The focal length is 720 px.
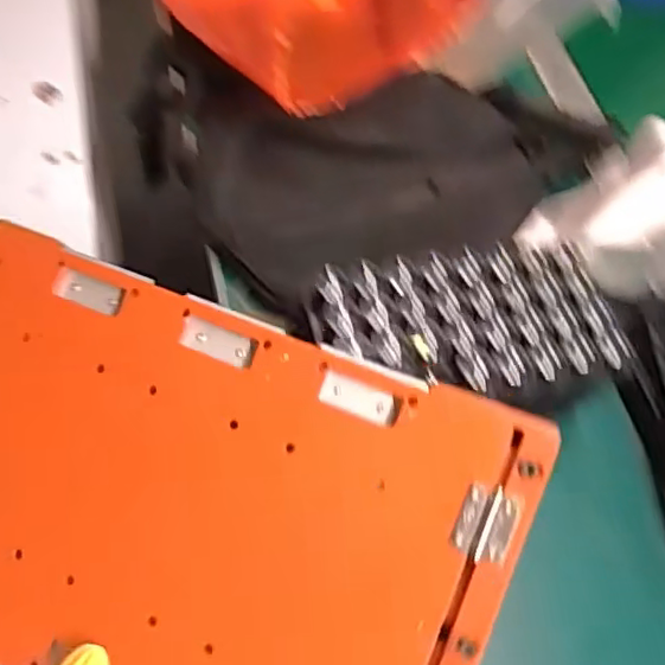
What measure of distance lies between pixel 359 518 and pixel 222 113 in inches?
16.51

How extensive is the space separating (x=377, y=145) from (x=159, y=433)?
0.372m

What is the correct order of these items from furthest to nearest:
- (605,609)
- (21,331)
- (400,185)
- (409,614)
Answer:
(400,185) > (605,609) > (21,331) > (409,614)

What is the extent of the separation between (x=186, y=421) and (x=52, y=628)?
9.5 cm

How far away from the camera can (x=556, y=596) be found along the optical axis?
456mm

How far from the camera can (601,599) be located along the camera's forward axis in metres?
0.464

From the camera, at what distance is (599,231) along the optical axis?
20.92 inches

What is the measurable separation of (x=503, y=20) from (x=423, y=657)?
0.491m

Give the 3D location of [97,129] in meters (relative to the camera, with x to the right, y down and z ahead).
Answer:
(-0.355, -0.303, 1.047)

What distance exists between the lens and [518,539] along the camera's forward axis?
0.267 m

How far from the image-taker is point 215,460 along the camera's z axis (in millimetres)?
277

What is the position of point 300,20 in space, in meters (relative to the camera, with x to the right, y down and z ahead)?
(-0.031, -0.266, 0.620)

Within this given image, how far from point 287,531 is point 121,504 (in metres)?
0.067

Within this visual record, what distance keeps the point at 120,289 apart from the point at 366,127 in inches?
13.20

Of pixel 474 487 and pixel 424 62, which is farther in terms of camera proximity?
pixel 424 62

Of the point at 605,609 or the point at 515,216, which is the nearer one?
the point at 605,609

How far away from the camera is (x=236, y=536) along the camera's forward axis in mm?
272

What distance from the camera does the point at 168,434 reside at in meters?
0.279

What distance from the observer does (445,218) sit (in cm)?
61.0

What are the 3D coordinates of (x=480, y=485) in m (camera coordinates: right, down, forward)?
(0.052, 0.056, 0.268)

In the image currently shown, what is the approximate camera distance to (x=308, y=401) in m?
0.279

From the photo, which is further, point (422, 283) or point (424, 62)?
point (424, 62)

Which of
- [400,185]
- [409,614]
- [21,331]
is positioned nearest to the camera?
[409,614]
